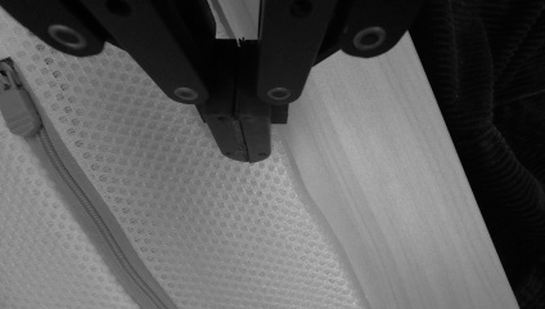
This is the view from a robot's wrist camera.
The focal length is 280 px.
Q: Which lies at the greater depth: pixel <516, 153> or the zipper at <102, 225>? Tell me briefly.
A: Of pixel <516, 153> and the zipper at <102, 225>, the more distant from the viewpoint is pixel <516, 153>.
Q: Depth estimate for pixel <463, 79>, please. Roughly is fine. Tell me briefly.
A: The camera sees pixel <463, 79> at a depth of 129 millimetres.
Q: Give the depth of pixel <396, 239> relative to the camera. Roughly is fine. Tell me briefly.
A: In this image, the depth of pixel <396, 239> is roughly 127 millimetres.
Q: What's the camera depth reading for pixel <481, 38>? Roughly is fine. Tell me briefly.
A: In camera coordinates, pixel <481, 38> has a depth of 137 millimetres.
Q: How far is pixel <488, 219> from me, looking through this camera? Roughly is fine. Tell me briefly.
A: The distance between the lens and pixel <488, 219> is 136 millimetres.
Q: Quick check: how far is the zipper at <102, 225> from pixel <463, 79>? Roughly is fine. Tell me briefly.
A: The straight-line distance between the zipper at <102, 225> and pixel <463, 79> is 172 millimetres.
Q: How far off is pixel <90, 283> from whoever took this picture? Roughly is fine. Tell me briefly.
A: Looking through the camera, pixel <90, 283> is about 119 millimetres away.
